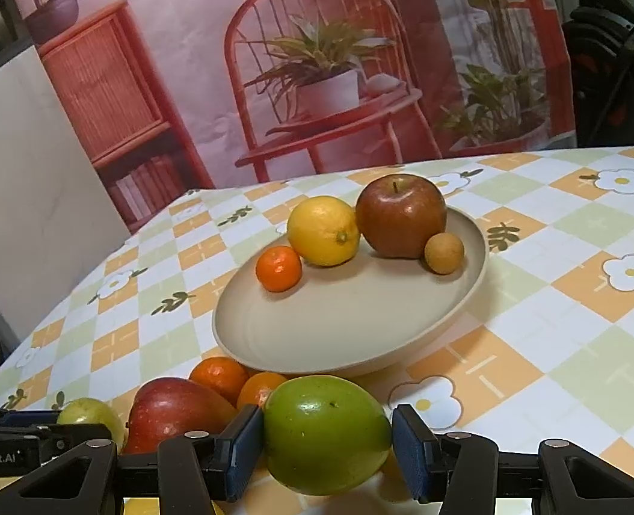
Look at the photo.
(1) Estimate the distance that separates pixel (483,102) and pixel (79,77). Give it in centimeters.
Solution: Roughly 94.3cm.
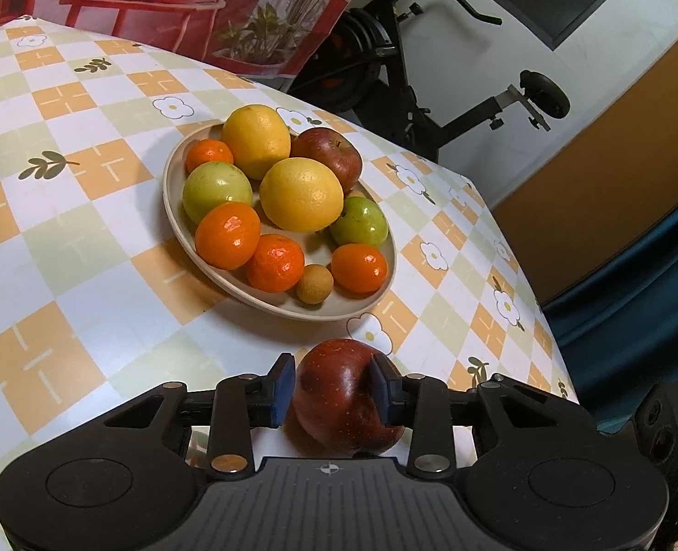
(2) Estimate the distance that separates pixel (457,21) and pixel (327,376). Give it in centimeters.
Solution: Roughly 156.6cm.
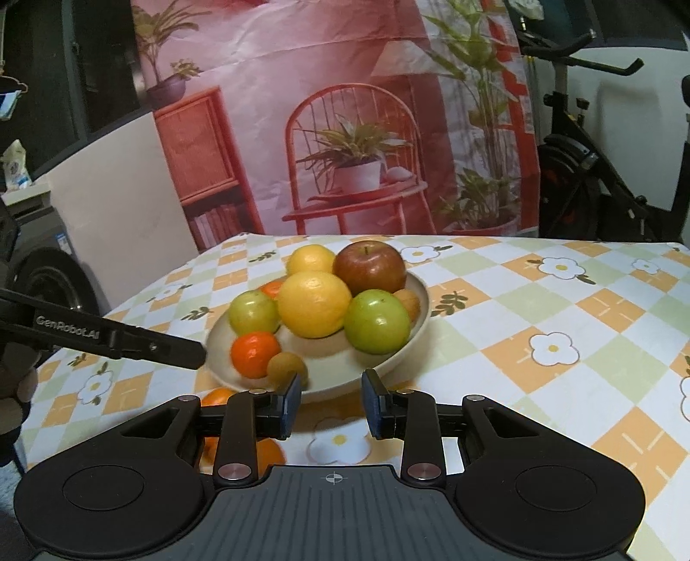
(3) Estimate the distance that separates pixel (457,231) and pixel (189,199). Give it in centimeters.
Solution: Roughly 86.5cm.
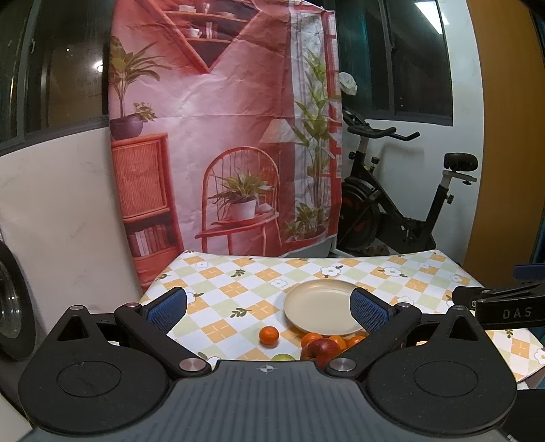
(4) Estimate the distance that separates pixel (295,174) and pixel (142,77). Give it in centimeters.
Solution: Roughly 87.9cm.
